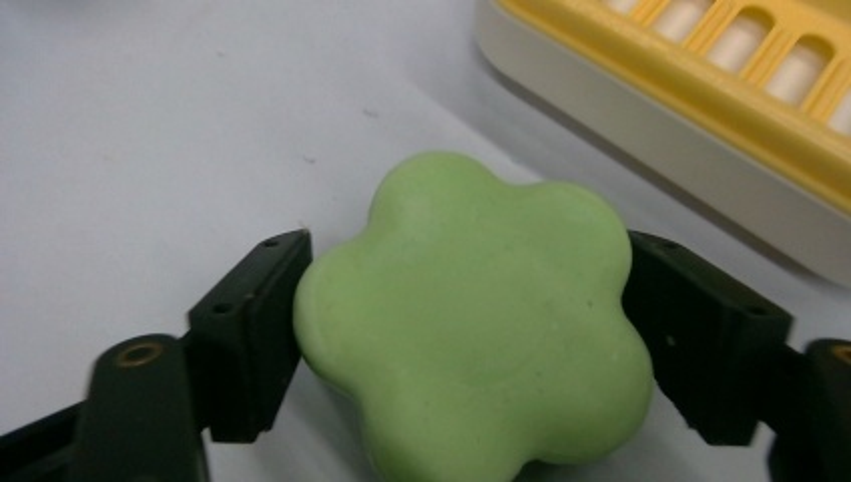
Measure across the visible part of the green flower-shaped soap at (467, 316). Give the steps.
True size ≈ 4.9 cm
Opposite edges: (301, 347), (621, 289)
Size in pixels = √((621 − 301)² + (347 − 289)²) = 325 px
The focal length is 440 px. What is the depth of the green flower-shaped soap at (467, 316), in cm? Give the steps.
Distance = focal length × true size ÷ size in pixels = 440 × 4.9 ÷ 325 = 6.6 cm
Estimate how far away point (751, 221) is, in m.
0.100
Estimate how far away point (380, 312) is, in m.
0.064
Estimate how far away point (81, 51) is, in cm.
13.9
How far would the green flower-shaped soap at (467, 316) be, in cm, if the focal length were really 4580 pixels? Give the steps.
Distance = focal length × true size ÷ size in pixels = 4580 × 4.9 ÷ 325 = 69.1 cm
